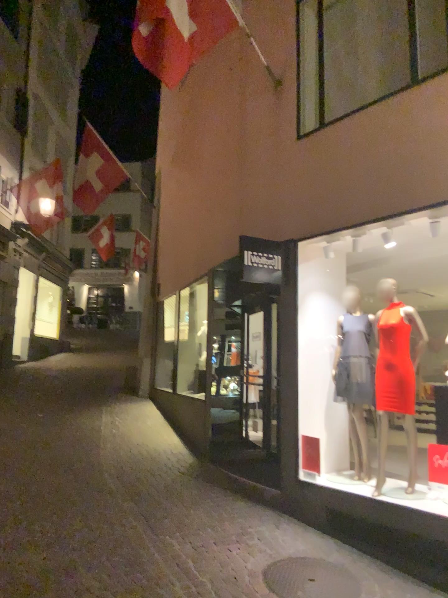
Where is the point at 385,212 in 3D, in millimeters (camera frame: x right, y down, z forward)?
(1423, -702, 4355)

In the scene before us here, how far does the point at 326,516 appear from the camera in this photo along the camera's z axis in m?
4.43

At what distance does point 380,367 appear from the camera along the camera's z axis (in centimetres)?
443

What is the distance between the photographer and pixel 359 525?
419 cm

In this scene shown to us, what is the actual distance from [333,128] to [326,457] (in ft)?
10.7

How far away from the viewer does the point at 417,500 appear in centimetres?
394

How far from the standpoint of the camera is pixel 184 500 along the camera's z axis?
4867 mm

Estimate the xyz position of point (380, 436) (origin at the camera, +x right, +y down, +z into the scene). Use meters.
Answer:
(1.39, 1.27, 4.38)

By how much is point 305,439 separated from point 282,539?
3.24 ft

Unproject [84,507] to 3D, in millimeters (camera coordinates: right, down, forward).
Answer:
(-1255, 1932, 4473)

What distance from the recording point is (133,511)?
4.49 m

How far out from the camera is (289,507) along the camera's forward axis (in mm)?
4805

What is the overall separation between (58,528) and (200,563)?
3.95 ft

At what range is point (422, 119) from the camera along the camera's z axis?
13.5 ft

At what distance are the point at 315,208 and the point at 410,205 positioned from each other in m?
1.06

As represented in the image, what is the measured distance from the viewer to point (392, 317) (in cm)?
447
